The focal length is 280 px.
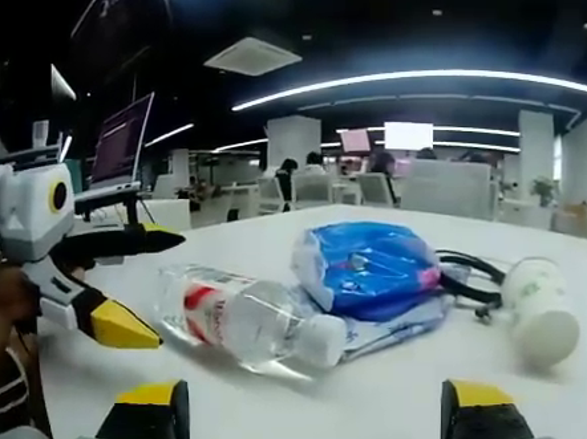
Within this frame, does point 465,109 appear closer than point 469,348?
No

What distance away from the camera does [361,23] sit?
8.457 ft

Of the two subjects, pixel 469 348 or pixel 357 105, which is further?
pixel 357 105

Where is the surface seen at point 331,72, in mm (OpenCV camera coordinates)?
(538, -2301, 3891)

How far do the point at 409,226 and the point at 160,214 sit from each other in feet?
5.614

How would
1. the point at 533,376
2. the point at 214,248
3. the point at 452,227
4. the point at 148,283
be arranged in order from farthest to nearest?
the point at 452,227 → the point at 214,248 → the point at 148,283 → the point at 533,376

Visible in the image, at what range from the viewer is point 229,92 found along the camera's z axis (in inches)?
177.12

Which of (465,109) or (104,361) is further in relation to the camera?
(465,109)

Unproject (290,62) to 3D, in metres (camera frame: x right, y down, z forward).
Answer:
(-0.079, -2.193, 3.473)

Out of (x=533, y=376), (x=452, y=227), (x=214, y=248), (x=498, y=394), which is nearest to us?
(x=498, y=394)

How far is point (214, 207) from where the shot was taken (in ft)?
15.559

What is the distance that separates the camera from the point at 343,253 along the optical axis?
0.848 ft

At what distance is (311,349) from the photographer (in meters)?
0.153

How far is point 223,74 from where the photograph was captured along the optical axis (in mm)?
3882

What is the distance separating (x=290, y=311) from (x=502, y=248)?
0.556 meters

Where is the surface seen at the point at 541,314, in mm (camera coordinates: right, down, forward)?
(170, 59, 128)

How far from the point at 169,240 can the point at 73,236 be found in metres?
0.107

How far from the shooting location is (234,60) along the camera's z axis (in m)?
3.256

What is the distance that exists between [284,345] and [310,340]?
2.0cm

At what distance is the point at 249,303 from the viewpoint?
0.173m

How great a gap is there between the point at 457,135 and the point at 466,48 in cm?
211.9

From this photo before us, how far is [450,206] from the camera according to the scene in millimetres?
1274

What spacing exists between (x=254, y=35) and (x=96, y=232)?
3.285 m
